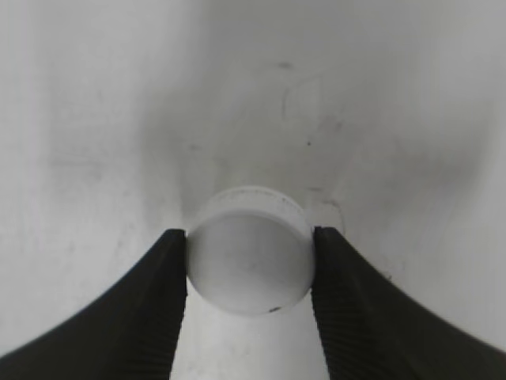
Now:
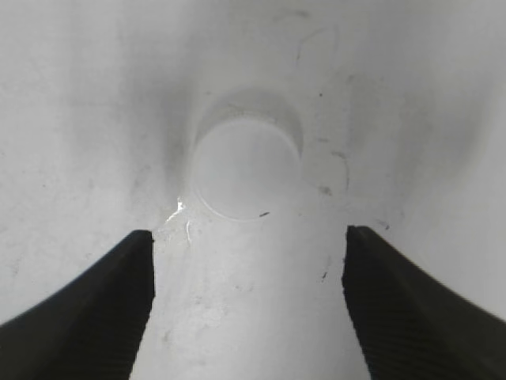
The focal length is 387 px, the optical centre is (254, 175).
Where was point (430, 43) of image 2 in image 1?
[417, 87]
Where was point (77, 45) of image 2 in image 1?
[54, 108]
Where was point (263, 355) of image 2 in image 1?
out of view
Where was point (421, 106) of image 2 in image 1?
[413, 150]
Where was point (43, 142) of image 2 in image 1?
[23, 208]
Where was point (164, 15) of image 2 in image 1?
[143, 74]
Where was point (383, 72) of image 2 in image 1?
[371, 118]
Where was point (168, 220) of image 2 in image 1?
hidden
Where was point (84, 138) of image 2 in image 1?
[64, 201]
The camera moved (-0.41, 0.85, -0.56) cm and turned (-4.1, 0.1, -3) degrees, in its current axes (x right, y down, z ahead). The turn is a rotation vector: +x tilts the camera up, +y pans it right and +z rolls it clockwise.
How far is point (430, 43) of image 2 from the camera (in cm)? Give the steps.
In image 1: (417, 87)
Lens distortion: small
With the camera's turn undone = (417, 87) rotated by (4.1, -0.1, 3) degrees = (424, 66)
Parallax in y = 66 − 43 = 23 px
Pixels from centre = 66 − 175 = -109 px
Depth = (focal length × move down − pixels from centre × move ahead) ÷ parallax = (387 × 0.85 − (-109) × (-0.56)) ÷ 23 = (328.95 − 61.04) ÷ 23 = 267.91 ÷ 23 = 11.6 cm
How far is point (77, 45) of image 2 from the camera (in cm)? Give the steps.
In image 1: (54, 108)
Lens distortion: small
With the camera's turn undone = (54, 108) rotated by (4.1, -0.1, 3) degrees = (54, 68)
Parallax in x = 54 − 77 = -23 px
Pixels from centre = 54 − 254 = -200 px
Depth = (focal length × move right − pixels from centre × move ahead) ÷ parallax = (387 × (-0.41) − (-200) × (-0.56)) ÷ (-23) = (-158.67 − 112) ÷ (-23) = -270.67 ÷ (-23) = 11.8 cm
